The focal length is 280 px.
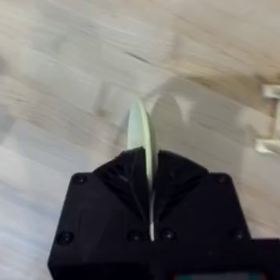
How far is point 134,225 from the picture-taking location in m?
0.116

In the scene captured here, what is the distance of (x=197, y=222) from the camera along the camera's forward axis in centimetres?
11.8

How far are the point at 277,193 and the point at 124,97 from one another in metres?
0.237

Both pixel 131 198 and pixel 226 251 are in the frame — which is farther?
pixel 131 198

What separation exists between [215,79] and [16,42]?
26.2 centimetres

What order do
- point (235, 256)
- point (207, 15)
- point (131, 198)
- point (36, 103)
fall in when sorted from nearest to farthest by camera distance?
point (235, 256) < point (131, 198) < point (207, 15) < point (36, 103)

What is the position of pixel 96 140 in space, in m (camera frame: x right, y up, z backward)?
(-0.057, 0.000, -0.381)

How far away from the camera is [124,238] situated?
11.0 centimetres

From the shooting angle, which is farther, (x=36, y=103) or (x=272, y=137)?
(x=36, y=103)

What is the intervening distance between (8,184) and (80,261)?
1.125 ft

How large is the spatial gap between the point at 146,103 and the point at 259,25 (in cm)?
16.7

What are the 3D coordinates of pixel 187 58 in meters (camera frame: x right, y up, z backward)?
(0.059, 0.102, -0.354)

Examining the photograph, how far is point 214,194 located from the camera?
133 millimetres

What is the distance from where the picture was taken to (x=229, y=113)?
0.360 meters

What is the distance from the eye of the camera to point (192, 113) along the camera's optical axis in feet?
1.195

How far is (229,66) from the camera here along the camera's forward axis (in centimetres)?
35.0

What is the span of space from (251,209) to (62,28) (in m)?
0.342

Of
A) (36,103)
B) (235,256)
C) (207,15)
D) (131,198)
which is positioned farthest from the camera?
(36,103)

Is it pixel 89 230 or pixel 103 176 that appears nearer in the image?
pixel 89 230

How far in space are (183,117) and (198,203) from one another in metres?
0.247

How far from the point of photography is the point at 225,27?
343 millimetres

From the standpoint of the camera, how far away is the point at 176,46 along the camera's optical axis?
353mm

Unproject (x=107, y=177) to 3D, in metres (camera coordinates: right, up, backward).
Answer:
(-0.017, -0.020, -0.149)
